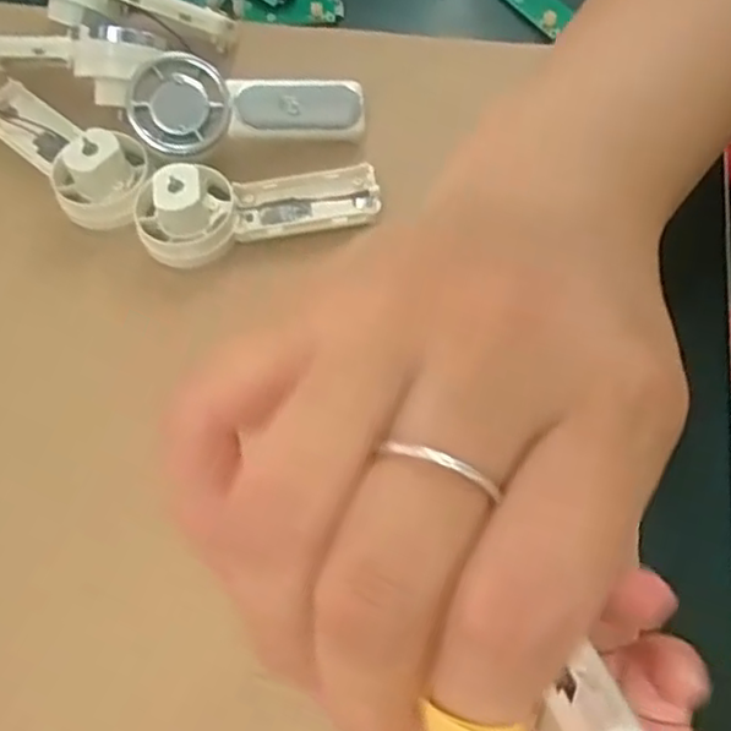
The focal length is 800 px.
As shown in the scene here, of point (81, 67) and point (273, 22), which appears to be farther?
point (273, 22)

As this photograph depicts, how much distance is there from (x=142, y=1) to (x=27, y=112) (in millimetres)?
70

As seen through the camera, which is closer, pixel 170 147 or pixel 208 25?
pixel 170 147

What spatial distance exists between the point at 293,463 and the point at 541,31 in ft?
1.042

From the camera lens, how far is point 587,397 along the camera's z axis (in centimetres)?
11.4

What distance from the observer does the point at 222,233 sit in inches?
12.05

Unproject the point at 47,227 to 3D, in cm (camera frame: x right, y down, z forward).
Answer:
(-13.3, -5.8, 33.3)

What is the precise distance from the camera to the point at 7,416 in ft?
0.958

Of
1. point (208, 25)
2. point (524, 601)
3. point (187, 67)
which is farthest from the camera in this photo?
point (208, 25)

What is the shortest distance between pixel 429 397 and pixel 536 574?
0.028 metres

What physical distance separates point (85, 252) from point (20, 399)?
0.064 meters

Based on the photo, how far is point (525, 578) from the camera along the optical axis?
0.104 metres

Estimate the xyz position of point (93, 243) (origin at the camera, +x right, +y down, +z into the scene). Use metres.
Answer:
(-0.108, -0.049, 0.318)

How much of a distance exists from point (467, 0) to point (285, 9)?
8.6 centimetres

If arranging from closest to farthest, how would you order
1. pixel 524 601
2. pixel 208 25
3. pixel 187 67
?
pixel 524 601
pixel 187 67
pixel 208 25

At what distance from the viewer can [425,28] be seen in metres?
0.376

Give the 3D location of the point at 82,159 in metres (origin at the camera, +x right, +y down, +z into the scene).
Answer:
(-0.108, -0.078, 0.304)

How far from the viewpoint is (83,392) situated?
0.290 meters

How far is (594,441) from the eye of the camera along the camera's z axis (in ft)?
0.369

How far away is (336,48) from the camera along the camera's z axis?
1.196 feet

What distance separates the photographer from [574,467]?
0.111 meters

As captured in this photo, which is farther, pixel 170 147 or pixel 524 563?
pixel 170 147
